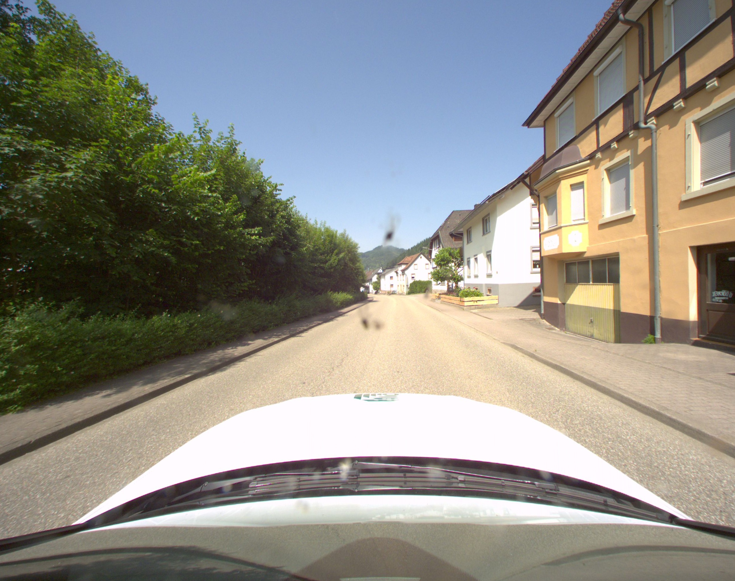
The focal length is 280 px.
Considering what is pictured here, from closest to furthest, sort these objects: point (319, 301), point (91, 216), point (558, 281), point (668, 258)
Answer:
point (91, 216), point (668, 258), point (558, 281), point (319, 301)

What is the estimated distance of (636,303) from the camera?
7.79 m

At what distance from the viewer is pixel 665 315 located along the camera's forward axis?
22.8ft

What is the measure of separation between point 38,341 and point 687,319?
12752 millimetres

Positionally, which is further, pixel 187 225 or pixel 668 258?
pixel 187 225

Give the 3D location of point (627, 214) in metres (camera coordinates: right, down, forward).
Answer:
(7.34, -2.12, 7.93)

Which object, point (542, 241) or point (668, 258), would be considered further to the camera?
point (542, 241)

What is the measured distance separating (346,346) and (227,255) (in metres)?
6.06

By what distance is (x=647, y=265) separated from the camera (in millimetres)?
7400

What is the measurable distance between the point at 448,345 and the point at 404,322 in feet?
18.1

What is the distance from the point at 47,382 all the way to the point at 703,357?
11283mm

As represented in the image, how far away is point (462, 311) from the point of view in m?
18.1

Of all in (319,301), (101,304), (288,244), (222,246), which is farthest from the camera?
(319,301)

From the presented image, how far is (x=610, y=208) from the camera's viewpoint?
28.9 ft

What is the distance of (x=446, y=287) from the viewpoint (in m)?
38.3

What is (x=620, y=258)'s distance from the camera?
8225mm

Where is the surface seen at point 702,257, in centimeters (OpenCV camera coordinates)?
(748, -70, 623)

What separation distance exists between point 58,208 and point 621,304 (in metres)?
14.2

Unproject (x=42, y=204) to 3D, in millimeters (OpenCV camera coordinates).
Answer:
(-6195, -1563, 5158)

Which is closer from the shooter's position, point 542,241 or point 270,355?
point 270,355

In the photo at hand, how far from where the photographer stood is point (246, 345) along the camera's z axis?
8705 mm

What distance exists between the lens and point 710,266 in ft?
23.3

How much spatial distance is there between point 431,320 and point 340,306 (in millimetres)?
12636
